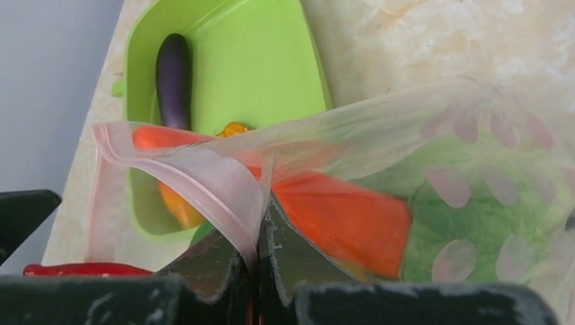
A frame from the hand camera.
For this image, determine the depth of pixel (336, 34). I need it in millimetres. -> about 499 mm
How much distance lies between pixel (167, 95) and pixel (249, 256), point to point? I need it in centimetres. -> about 52 cm
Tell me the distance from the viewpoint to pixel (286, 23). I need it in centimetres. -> about 54 cm
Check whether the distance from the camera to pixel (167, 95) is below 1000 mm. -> yes
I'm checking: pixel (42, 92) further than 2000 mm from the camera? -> no
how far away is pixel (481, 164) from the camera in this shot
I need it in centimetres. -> about 35 cm
